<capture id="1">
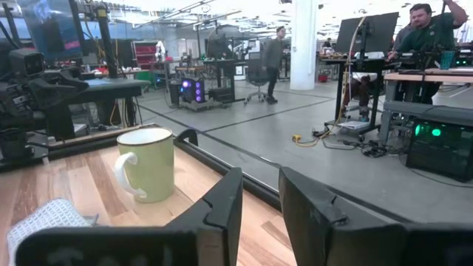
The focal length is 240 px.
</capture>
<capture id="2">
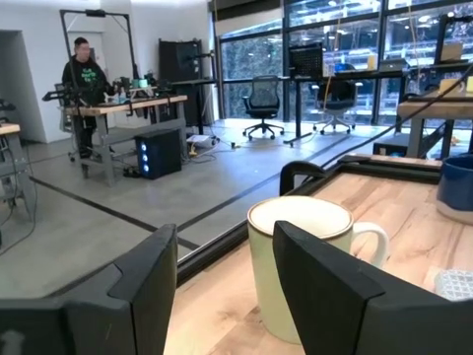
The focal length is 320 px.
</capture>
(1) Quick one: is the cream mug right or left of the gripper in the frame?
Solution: right
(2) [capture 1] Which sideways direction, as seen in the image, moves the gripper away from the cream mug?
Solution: right
